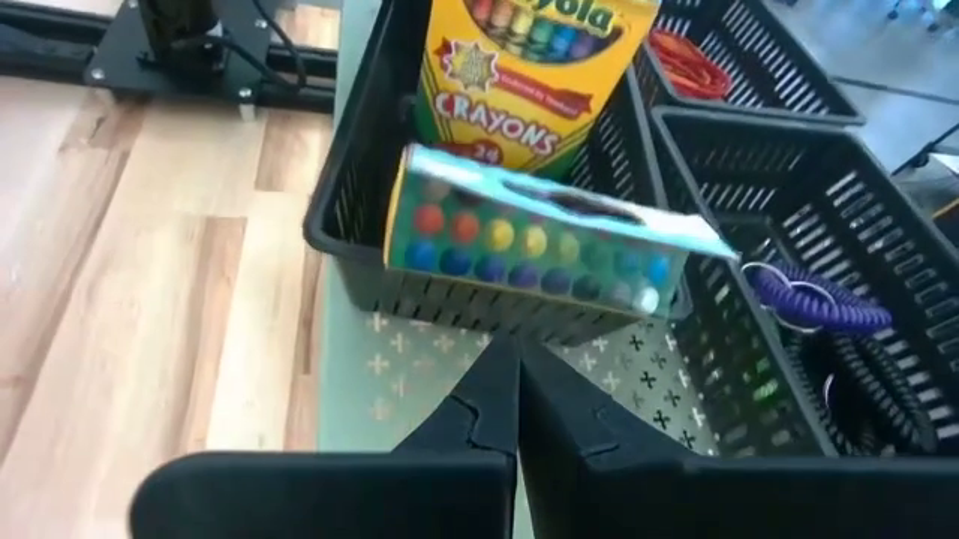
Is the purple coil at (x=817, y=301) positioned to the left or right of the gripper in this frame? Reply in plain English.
To reach the purple coil at (x=817, y=301), the hand has to go right.
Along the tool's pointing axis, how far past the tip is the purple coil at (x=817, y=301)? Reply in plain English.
The forward distance from the fingertips along the gripper's pointing direction to the purple coil at (x=817, y=301) is 3.2 inches.
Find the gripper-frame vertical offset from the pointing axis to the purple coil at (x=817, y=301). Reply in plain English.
The up/down offset of the purple coil at (x=817, y=301) from the tool axis, in the gripper's frame, is 0.9 inches down.
